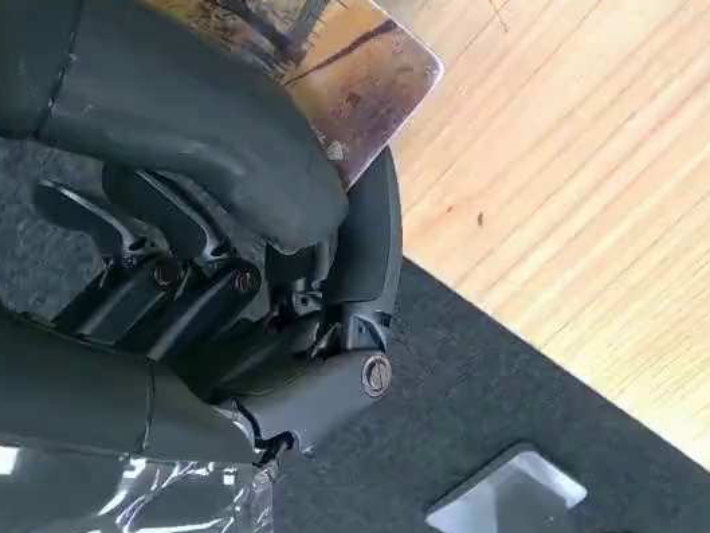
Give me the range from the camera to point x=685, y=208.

0.172 m

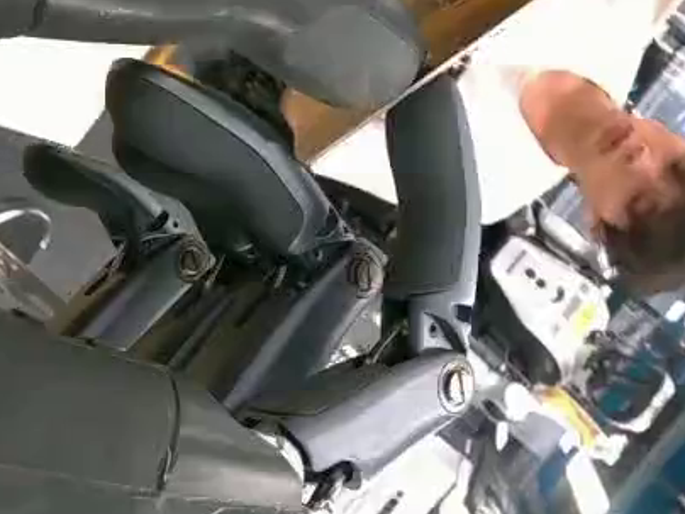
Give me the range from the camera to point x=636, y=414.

2.004 m

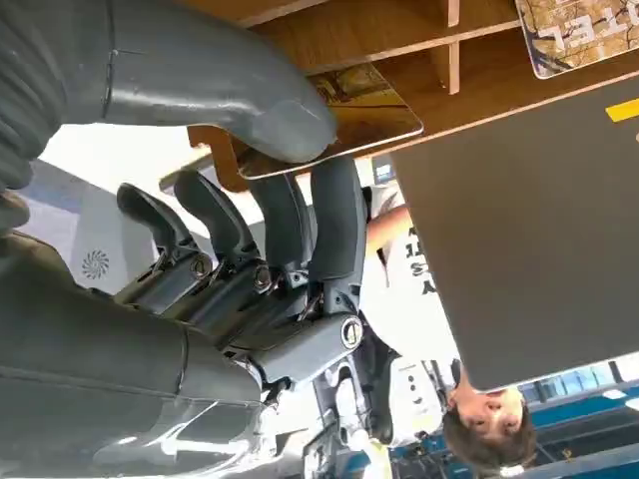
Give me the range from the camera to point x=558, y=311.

0.239 m

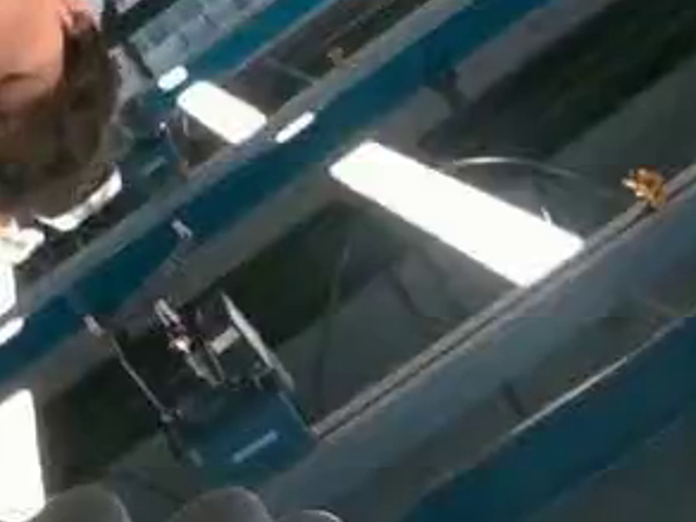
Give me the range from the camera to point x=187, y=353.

2.320 m

